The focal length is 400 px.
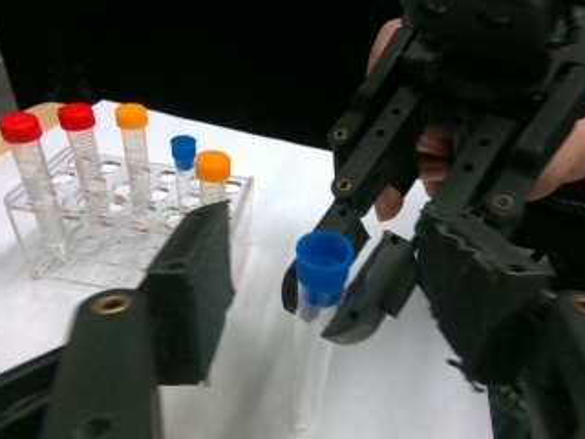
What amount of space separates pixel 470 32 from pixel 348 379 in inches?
8.49

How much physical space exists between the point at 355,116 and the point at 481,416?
21.7cm

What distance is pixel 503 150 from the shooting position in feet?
0.43

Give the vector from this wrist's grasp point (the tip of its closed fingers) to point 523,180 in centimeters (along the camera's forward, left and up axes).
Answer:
(1.1, -6.4, 2.0)

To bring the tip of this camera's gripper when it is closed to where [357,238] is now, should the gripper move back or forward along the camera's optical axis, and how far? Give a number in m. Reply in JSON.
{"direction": "forward", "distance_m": 0.038}

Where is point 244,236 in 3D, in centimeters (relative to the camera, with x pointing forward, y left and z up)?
(30.8, 3.8, -1.3)

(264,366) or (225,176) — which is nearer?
(225,176)

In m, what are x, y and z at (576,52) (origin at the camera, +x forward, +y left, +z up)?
(0.130, -0.093, 0.055)

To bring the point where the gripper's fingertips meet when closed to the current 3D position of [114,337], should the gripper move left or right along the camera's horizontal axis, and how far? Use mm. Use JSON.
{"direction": "left", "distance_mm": 37}

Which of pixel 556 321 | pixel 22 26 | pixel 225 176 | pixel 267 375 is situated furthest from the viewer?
pixel 22 26

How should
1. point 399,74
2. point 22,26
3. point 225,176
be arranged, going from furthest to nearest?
point 22,26, point 225,176, point 399,74

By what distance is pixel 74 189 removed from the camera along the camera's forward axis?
0.28 meters

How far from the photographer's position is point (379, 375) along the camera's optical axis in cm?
27.0

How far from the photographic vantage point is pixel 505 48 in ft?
0.44

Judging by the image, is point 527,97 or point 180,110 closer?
point 527,97

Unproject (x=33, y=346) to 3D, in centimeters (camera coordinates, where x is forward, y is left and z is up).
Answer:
(25.6, 16.9, -8.3)

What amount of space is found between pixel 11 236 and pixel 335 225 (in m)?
0.32

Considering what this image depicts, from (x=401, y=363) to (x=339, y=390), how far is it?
0.05 m

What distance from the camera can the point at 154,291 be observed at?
75 mm

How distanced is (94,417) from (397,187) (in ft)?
0.47

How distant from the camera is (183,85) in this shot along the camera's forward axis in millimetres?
1122

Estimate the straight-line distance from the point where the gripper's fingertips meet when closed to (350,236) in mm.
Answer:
34

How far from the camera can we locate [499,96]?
13.6 cm

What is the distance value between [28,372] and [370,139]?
0.419 feet

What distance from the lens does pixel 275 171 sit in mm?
464

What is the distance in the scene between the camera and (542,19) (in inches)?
4.67

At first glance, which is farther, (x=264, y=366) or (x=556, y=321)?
(x=264, y=366)
